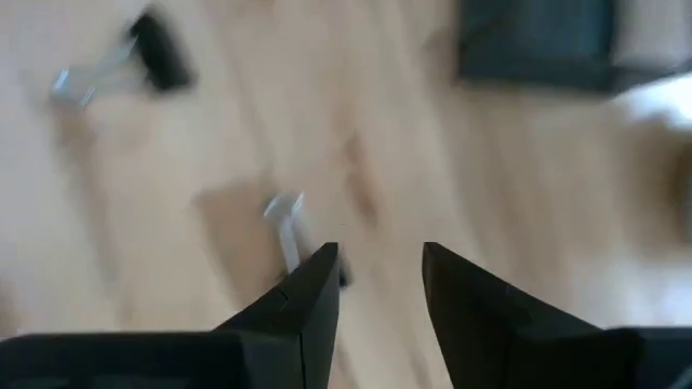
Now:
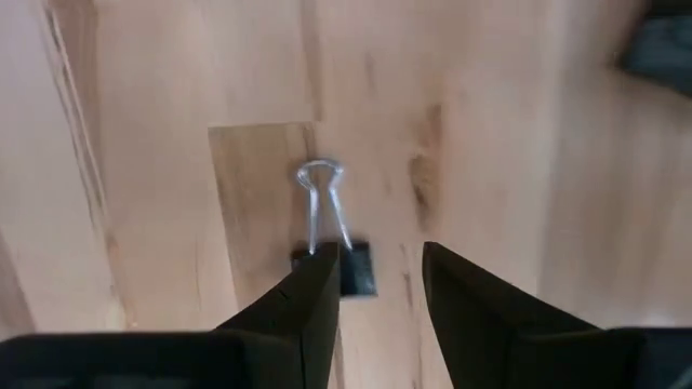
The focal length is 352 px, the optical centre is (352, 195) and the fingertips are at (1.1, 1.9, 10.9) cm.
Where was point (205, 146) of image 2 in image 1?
[188, 209]
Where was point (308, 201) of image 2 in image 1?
[277, 234]
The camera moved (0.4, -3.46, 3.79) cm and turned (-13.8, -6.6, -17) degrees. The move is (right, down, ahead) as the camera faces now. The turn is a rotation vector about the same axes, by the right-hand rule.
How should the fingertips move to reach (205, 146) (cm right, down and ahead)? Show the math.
Same point in image 1: (188, 209)
Lens distortion: small
Corrected for the turn = (188, 209) rotated by (13.8, 6.6, 17) degrees = (245, 83)
Parallax in y = 83 − 146 = -63 px
Pixels from centre = 83 − 195 = -112 px
Depth = (focal length × move down − pixels from centre × move ahead) / parallax = (352 × (-3.46) − (-112) × 3.79) / (-63) = (-1217.92 − (-424.48)) / (-63) = -793.44 / (-63) = 12.6 cm
Right of the camera = (x − centre x) × depth / focal length = (205 − 352) × 12.6 / 352 = -5.3 cm
Down from the camera = (y − centre y) × depth / focal length = (146 − 195) × 12.6 / 352 = -1.8 cm
Offset = (right, down, depth) − fingertips = (-5.3, -1.8, 12.6) − (1.1, 1.9, 10.9) = (-6.4, -3.7, 1.7) cm
Between the fingers? no
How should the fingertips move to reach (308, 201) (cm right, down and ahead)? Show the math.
Same point in image 1: (277, 234)
Lens distortion: small
Corrected for the turn = (277, 234) rotated by (13.8, 6.6, 17) degrees = (322, 132)
Parallax in y = 132 − 201 = -69 px
Pixels from centre = 132 − 195 = -63 px
Depth = (focal length × move down − pixels from centre × move ahead) / parallax = (352 × (-3.46) − (-63) × 3.79) / (-69) = (-1217.92 − (-238.77)) / (-69) = -979.15 / (-69) = 14.2 cm
Right of the camera = (x − centre x) × depth / focal length = (308 − 352) × 14.2 / 352 = -1.8 cm
Down from the camera = (y − centre y) × depth / focal length = (201 − 195) × 14.2 / 352 = 0.2 cm
Offset = (right, down, depth) − fingertips = (-1.8, 0.2, 14.2) − (1.1, 1.9, 10.9) = (-2.9, -1.7, 3.3) cm
Between the fingers? no
